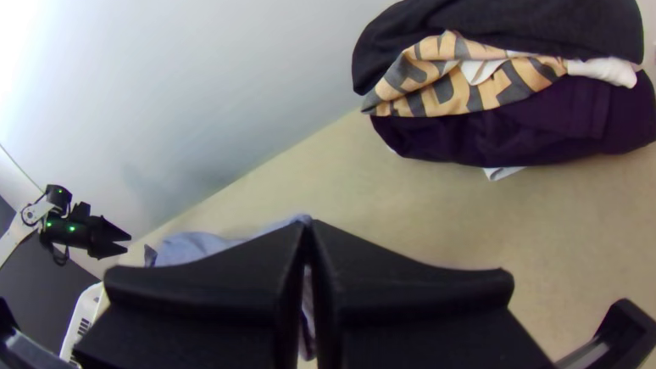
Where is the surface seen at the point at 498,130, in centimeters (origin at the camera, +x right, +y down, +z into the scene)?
(14.8, -4.2, 21.8)

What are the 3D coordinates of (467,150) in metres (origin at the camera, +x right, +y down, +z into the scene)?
(0.132, -0.029, 0.252)

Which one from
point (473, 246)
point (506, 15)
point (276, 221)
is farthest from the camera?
point (276, 221)

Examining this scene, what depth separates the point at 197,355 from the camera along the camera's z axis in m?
0.035

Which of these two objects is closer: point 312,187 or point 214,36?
point 312,187

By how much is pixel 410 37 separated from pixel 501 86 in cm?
9.9

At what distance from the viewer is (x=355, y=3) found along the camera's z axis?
46.1cm

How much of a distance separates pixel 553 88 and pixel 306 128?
521 mm

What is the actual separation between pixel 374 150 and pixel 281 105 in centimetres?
29.3

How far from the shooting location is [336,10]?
46.9 cm

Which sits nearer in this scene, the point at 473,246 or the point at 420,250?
the point at 473,246

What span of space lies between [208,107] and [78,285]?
1485mm

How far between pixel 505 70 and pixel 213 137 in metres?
0.618

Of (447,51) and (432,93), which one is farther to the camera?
(432,93)

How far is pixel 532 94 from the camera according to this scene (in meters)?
0.197

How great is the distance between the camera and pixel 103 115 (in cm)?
58.0

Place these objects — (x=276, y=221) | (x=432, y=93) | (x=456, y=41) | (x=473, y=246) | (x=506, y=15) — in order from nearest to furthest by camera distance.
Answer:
(x=506, y=15) < (x=456, y=41) < (x=473, y=246) < (x=432, y=93) < (x=276, y=221)

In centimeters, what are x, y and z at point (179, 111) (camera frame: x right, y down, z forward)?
(-34.3, -16.2, 59.4)

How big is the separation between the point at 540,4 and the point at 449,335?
23.2cm

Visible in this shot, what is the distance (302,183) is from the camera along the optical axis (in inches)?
17.19

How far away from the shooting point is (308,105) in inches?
23.81

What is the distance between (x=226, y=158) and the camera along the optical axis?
0.690 meters

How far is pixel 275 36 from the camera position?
499mm
